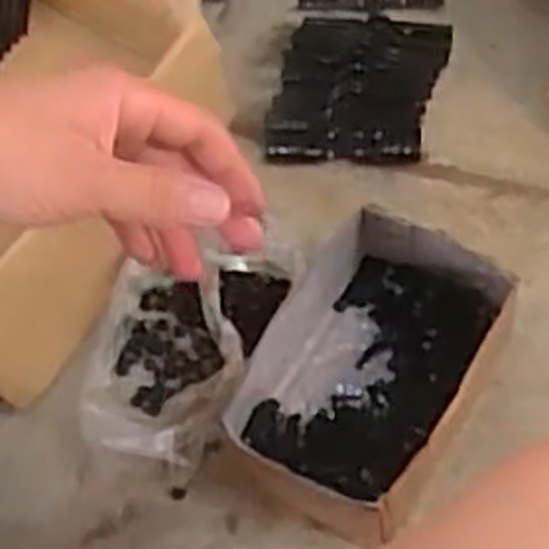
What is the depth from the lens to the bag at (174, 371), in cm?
85.8
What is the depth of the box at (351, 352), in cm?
82.9
